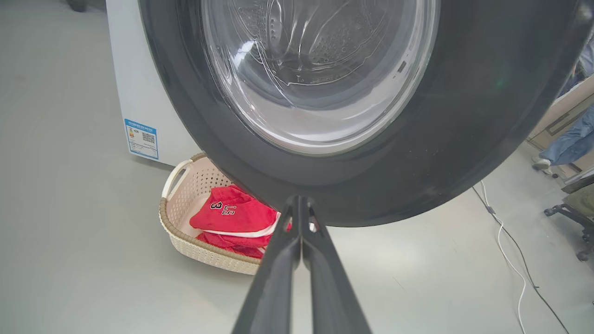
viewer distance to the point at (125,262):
390 millimetres
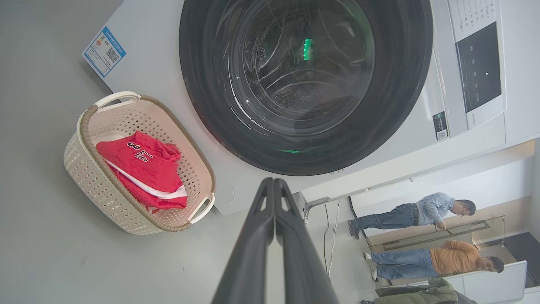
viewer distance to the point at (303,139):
475 millimetres
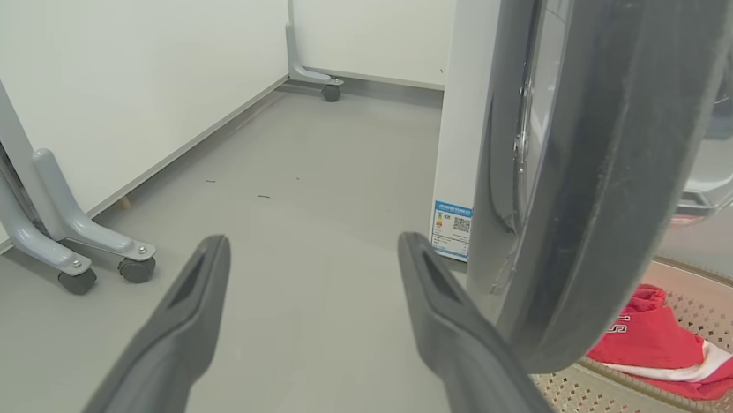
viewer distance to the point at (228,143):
1101 millimetres
